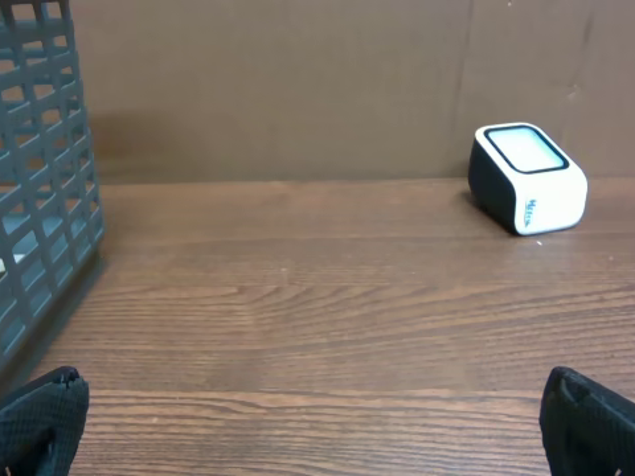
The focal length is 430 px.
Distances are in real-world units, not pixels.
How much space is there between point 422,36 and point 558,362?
0.407 metres

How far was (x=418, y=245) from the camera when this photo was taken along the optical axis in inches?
18.07

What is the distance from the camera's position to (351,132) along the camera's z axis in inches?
23.56

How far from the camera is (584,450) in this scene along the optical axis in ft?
0.267

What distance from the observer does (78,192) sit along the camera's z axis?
0.361 metres

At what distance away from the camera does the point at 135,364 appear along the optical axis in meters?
0.322

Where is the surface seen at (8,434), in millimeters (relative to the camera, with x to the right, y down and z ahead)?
(-50, 32, 68)

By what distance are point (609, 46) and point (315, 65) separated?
361 millimetres

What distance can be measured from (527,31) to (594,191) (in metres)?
0.221

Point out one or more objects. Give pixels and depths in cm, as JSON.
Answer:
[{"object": "scanner", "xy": [527, 179], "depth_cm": 45.3}]

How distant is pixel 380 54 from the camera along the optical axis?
54.6cm

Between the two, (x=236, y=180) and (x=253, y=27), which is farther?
(x=236, y=180)

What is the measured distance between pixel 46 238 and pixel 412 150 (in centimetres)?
46.2

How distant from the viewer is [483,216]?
51.1cm

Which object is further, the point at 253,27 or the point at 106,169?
the point at 106,169

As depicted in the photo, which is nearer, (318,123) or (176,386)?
(176,386)

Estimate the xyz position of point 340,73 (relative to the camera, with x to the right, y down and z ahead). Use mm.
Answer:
(30, -214, 559)

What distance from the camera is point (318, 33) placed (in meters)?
0.536
